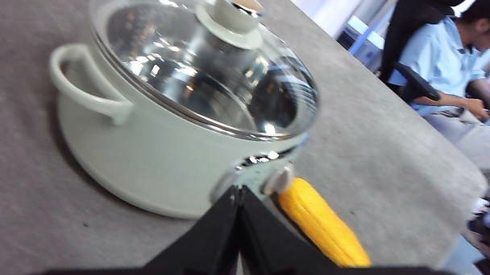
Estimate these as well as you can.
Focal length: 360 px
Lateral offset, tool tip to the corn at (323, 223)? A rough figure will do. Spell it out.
right ten centimetres
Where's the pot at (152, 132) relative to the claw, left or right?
left
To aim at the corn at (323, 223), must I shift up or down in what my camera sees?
down
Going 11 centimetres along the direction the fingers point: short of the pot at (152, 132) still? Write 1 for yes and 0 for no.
1
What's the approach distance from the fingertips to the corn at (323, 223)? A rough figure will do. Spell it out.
twenty-five centimetres
